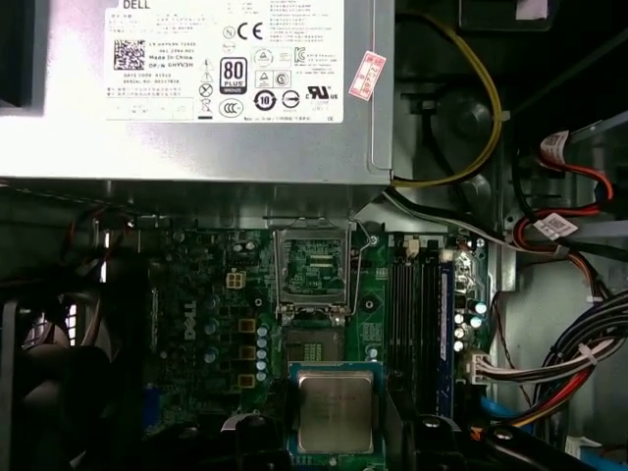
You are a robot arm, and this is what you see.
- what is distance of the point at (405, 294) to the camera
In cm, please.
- 25.7 centimeters
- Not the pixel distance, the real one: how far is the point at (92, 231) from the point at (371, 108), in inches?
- 7.0 inches
